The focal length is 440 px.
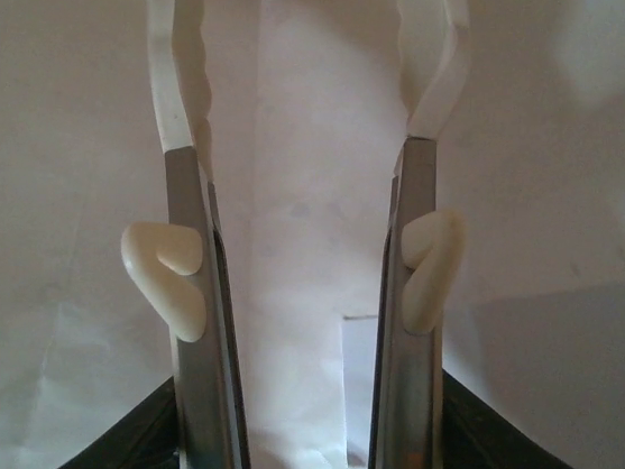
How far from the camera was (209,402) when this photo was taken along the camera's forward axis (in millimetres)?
74

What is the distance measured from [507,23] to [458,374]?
0.127 meters

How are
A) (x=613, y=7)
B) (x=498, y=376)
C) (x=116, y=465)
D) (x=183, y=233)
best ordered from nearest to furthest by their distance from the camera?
(x=116, y=465) < (x=183, y=233) < (x=613, y=7) < (x=498, y=376)

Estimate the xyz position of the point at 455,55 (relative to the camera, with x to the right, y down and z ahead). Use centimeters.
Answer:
(3.1, -3.9, 9.6)

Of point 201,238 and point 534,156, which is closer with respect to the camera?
point 201,238

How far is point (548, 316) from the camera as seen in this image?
14.6cm

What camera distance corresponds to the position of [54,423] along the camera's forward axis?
0.190m

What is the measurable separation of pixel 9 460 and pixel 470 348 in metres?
0.206

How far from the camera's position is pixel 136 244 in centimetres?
7.3

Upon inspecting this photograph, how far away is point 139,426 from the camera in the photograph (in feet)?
0.227

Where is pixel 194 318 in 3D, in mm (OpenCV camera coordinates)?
(-21, 15, 76)

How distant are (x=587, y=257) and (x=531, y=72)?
0.062 metres

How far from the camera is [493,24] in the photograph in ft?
0.500

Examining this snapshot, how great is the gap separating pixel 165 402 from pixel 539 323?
0.409 ft

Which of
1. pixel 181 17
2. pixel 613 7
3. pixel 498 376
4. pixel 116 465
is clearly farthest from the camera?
pixel 498 376

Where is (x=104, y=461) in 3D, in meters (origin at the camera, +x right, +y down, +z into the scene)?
(-0.029, 0.032, 0.060)

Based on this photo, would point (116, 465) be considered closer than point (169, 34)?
Yes

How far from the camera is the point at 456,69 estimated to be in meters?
0.096

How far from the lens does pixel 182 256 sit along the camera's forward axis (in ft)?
0.258

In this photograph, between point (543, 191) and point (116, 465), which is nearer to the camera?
point (116, 465)

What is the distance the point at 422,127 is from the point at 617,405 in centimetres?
11.1

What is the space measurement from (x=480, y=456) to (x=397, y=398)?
1.5 centimetres

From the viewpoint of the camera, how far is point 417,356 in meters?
0.075
